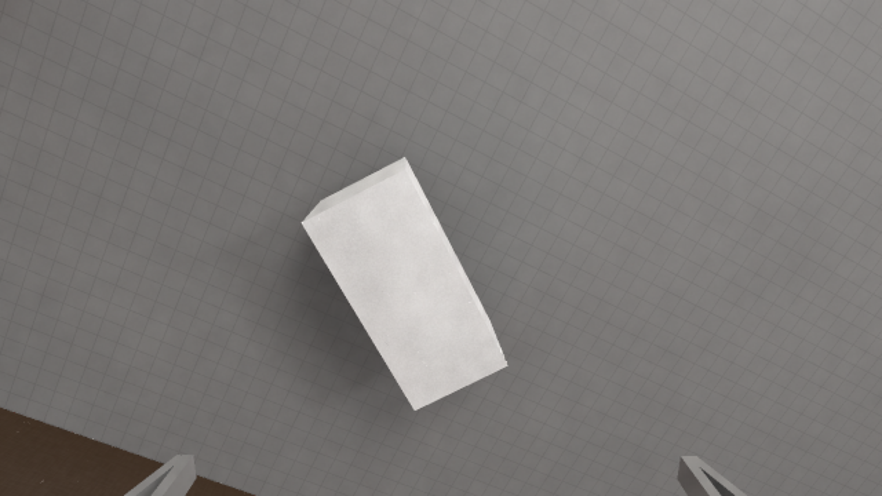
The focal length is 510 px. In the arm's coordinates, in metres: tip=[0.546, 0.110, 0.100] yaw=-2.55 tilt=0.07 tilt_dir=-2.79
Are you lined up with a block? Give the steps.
Block: at (405, 284)
Spot straight below the gripper: (420, 285)
Error right in the picture: about -0.006 m
Error up in the picture: about 0.000 m
Picture right, in the arm's axes = (cos(yaw), sin(yaw)) = (cos(-2.55), sin(-2.55)) = (-0.830, -0.558)
Picture up, in the arm's axes = (-sin(yaw), cos(yaw)) = (0.558, -0.830)
Move = error right * picture right + error up * picture up = -0.006 * (-0.830, -0.558) + 0.000 * (0.558, -0.830) = (0.005, 0.003) m
Goal = tip + move = (0.546, 0.110) + (0.005, 0.003) = (0.551, 0.113) m
Length of the move = sqrt(0.005^2 + 0.003^2) = 0.006 m
Lined up (within 0.02 m)? 0.006 < 0.02, so yes
